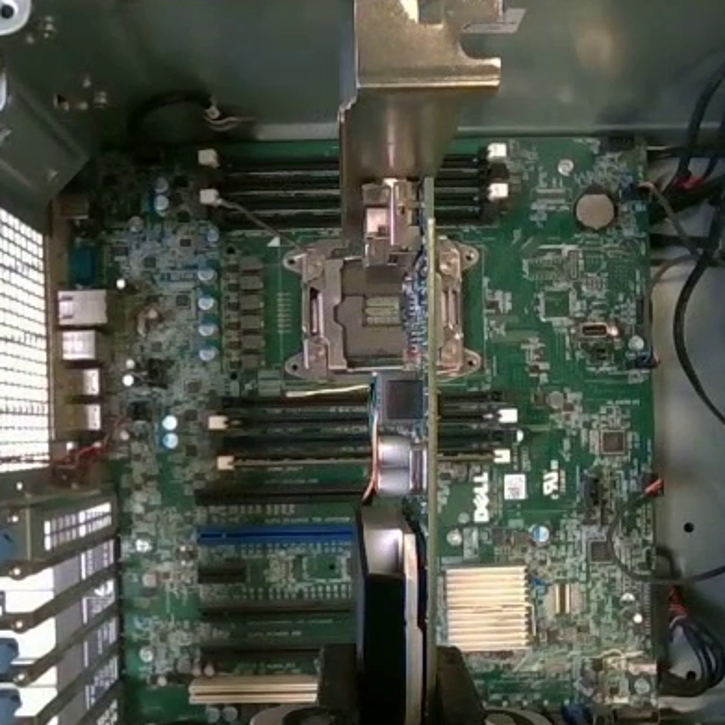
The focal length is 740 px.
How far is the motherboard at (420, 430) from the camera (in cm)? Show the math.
Real span ≈ 28.6 cm
Endpoints: (108, 442), (651, 422)
Span in the image = √((651 - 108)² + (442 - 422)²) = 543 px
Distance from the camera = focal length · real span / span in the image = 740 · 28.6 / 543 = 39.0 cm
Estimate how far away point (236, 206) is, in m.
0.38
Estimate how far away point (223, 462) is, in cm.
36.6
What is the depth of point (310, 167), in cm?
38.2
